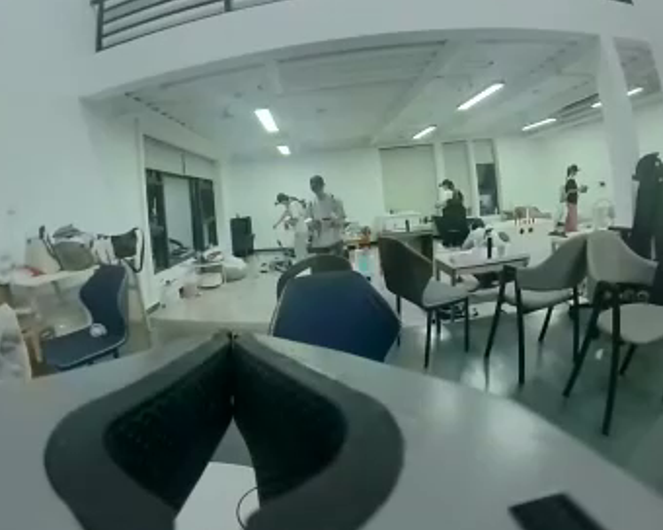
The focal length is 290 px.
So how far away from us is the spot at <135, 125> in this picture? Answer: Looks like 323 centimeters.
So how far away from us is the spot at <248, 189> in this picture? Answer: Looks like 608 centimeters.
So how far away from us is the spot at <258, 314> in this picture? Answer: Looks like 382 centimeters.
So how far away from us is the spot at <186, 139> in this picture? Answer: Looks like 465 centimeters.
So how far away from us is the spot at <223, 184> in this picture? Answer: Looks like 603 centimeters.
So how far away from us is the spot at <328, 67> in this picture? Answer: Looks like 324 centimeters.
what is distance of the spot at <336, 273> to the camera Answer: That's 126 centimeters.
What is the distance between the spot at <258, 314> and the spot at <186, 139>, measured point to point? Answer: Best guess: 353 centimeters.
